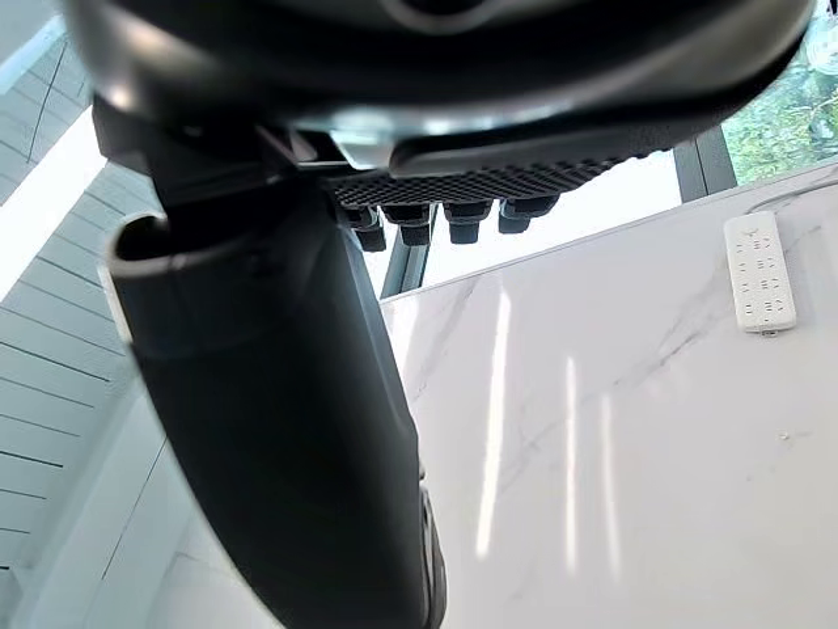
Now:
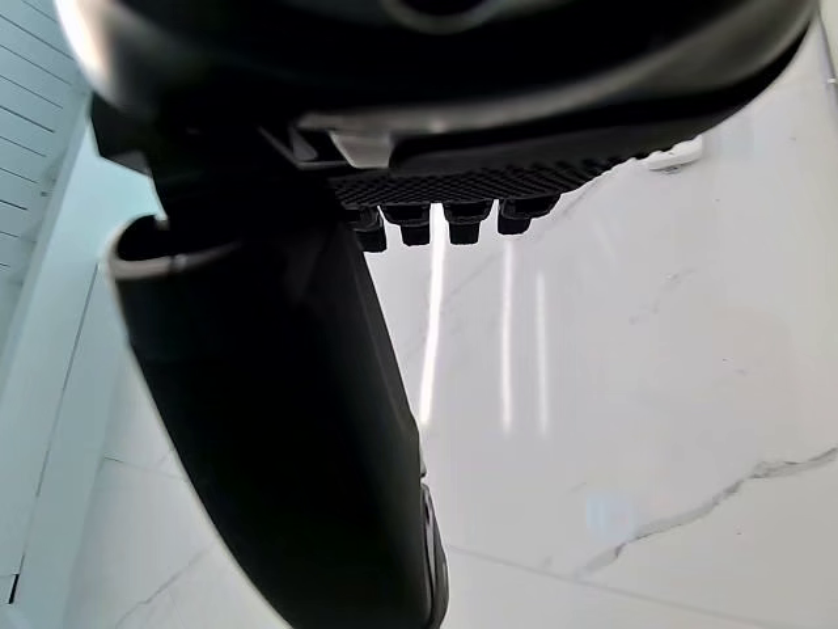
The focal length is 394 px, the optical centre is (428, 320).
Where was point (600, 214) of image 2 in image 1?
[688, 368]
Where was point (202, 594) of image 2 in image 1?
out of view
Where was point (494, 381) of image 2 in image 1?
[587, 530]
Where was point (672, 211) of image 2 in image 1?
[763, 373]
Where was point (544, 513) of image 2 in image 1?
out of view
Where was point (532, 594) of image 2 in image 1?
out of view
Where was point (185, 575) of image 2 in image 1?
out of view
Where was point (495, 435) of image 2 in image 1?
[591, 593]
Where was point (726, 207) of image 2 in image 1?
[817, 374]
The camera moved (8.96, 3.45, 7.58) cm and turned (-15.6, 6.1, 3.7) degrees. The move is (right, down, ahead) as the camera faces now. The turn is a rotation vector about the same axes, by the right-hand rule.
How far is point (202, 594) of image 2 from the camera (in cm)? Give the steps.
Same point in image 1: out of view, so can't triangulate
Estimated depth ≈ 84.9 cm
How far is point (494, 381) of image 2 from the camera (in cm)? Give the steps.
Same point in image 1: (587, 530)
Lens distortion: small
With the camera's turn undone = (587, 530) rotated by (15.6, -6.1, -3.7) degrees = (536, 395)
Parallax in x = 536 - 494 = 42 px
Pixels from centre = 536 - 428 = 108 px
Depth = (focal length × move right - pixels from centre × move ahead) / parallax = (394 × 8.96 - 108 × 7.58) / 42 = (3530.24 - 818.64) / 42 = 2711.6 / 42 = 64.6 cm
